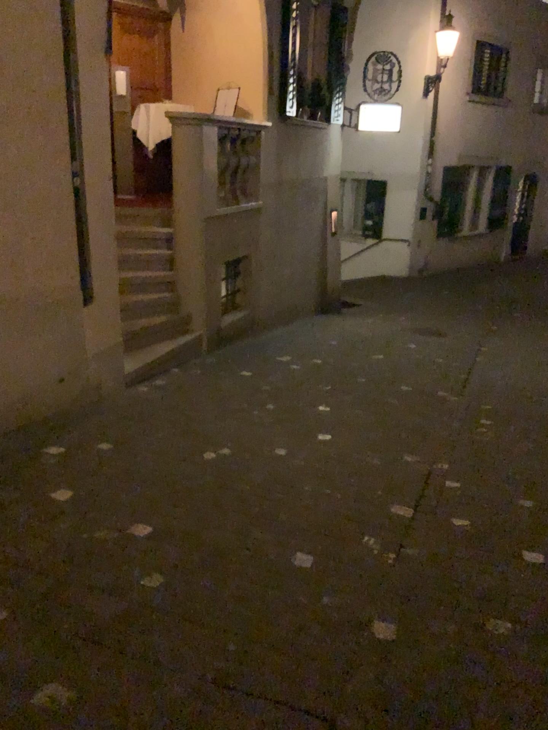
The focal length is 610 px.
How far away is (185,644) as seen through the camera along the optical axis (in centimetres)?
206

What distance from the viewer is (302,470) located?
3.63m

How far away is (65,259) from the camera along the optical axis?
3924mm

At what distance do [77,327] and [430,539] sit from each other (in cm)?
266

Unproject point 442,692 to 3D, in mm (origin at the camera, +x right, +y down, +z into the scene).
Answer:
(541, 1074, 1942)

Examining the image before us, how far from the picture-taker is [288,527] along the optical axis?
2.92 metres

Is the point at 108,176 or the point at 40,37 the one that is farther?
the point at 108,176

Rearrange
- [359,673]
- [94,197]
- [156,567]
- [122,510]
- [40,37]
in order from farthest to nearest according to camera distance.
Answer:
[94,197] → [40,37] → [122,510] → [156,567] → [359,673]

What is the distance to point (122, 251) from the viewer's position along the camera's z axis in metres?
4.70

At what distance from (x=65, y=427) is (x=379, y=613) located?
2320mm

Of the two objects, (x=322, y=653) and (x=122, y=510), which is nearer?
(x=322, y=653)

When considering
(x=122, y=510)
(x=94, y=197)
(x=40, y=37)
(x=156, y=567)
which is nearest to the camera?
(x=156, y=567)

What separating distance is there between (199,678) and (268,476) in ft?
5.34

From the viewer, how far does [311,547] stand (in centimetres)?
276

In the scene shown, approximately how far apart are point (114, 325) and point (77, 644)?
9.60 feet

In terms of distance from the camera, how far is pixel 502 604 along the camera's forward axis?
95.5 inches

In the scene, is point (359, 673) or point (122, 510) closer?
point (359, 673)

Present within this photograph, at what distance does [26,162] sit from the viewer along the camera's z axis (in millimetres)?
3490

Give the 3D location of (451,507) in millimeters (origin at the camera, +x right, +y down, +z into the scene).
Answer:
(966, 818, 3299)

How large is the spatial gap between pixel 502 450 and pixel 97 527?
285cm

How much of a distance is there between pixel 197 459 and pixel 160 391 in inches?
51.6

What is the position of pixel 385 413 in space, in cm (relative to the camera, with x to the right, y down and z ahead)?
(90, 45, 485)

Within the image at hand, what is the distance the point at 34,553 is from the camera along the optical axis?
2.46 meters
